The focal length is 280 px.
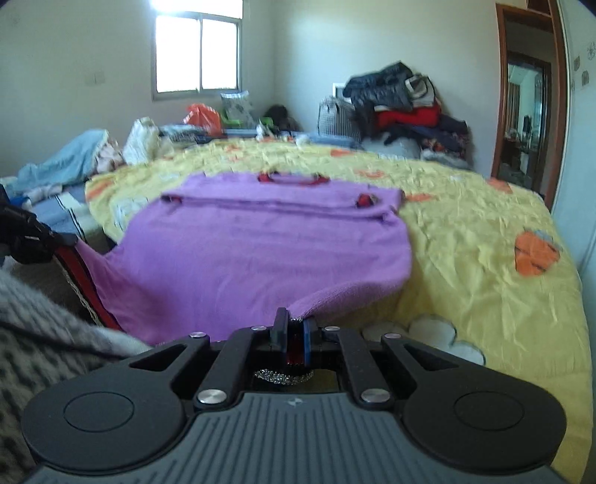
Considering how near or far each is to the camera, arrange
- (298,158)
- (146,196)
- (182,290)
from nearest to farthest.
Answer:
(182,290)
(146,196)
(298,158)

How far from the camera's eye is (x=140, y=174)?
0.76 m

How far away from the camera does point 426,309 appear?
23.6cm

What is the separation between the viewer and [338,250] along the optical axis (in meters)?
0.33

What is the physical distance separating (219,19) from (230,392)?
3469 mm

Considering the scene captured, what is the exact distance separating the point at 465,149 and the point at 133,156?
7.722 ft

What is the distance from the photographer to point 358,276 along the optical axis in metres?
0.29

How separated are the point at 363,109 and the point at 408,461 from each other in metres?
2.40

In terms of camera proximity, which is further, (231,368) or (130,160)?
(130,160)

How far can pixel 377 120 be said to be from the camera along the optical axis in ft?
6.85

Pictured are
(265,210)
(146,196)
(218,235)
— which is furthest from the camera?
(146,196)

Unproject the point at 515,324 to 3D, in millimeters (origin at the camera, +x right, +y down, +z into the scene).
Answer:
(208, 70, 197)

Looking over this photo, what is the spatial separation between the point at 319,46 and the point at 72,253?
10.967ft

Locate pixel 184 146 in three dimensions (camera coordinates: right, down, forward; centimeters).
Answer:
(-48.9, -46.0, 110.2)

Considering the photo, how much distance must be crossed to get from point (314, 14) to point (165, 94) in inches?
77.30

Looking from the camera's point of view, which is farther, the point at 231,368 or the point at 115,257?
the point at 115,257

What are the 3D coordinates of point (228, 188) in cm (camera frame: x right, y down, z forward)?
(-14.0, -12.9, 55.7)

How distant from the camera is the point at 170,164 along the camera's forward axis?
84.7cm

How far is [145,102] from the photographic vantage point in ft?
6.63

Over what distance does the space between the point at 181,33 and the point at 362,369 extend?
3.15 m

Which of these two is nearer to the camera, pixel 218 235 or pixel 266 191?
pixel 218 235

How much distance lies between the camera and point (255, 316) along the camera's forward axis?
24.7 cm

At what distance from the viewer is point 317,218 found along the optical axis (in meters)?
0.43
